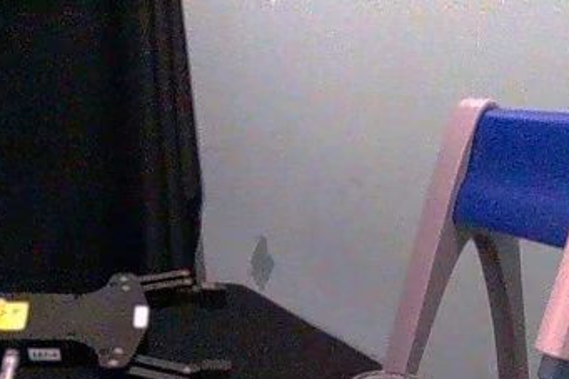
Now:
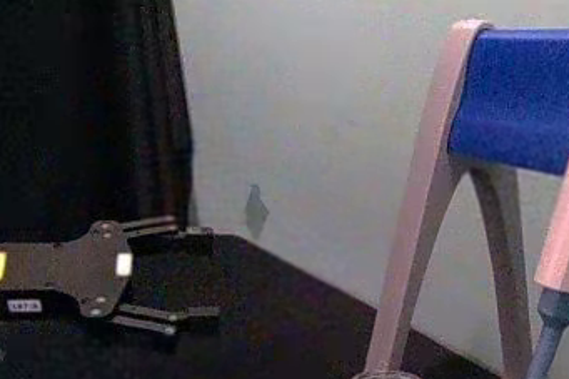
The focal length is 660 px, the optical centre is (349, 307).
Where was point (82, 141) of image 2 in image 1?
[97, 191]
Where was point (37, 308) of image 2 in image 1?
[56, 356]
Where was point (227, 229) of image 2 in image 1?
[233, 278]
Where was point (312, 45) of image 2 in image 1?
[324, 110]
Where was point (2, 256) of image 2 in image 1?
[25, 306]
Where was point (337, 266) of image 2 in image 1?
[342, 320]
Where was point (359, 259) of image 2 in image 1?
[364, 314]
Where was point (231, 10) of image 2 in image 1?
[246, 73]
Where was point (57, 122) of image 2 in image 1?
[74, 173]
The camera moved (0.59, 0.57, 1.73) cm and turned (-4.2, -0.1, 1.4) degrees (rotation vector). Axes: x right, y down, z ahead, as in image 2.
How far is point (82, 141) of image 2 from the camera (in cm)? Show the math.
Match in image 1: (97, 191)
Lens distortion: small
Without the rotation = (97, 191) rotated by (4.2, 0.1, -1.4) degrees = (91, 147)
Disparity in x = 91 - 82 = 9 px, too small to triangulate
Depth by eye ≈ 93.3 cm
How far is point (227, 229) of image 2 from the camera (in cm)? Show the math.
Match in image 1: (233, 278)
Lens distortion: small
Without the rotation = (233, 278) rotated by (4.2, 0.1, -1.4) degrees = (232, 232)
Disparity in x = 232 - 227 = 5 px, too small to triangulate
Depth by eye ≈ 94.9 cm
